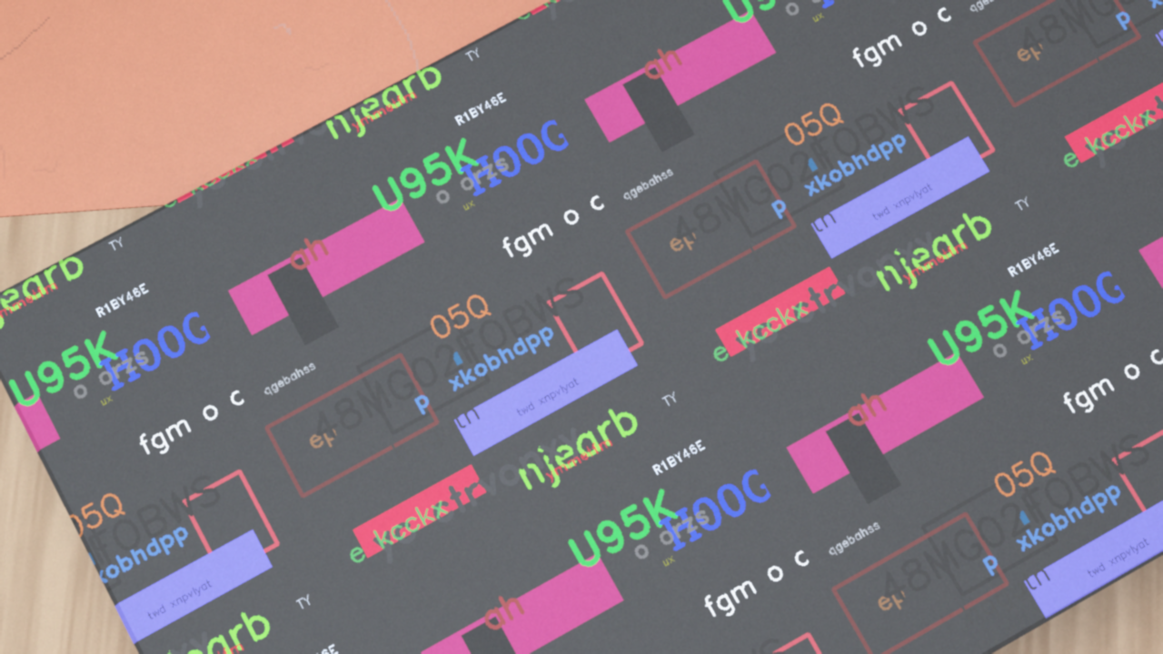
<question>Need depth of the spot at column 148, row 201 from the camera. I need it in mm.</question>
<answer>Estimated at 332 mm.</answer>
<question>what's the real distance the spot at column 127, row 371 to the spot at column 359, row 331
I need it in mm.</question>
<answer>That's roughly 35 mm.</answer>
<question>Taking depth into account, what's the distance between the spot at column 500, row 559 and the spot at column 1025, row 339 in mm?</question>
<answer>About 84 mm, straight-line.</answer>
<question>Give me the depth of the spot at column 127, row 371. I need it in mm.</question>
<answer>That's 277 mm.</answer>
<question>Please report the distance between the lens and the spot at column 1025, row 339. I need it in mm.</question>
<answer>277 mm from the camera.</answer>
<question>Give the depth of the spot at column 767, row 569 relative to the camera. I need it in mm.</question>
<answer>About 271 mm from the camera.</answer>
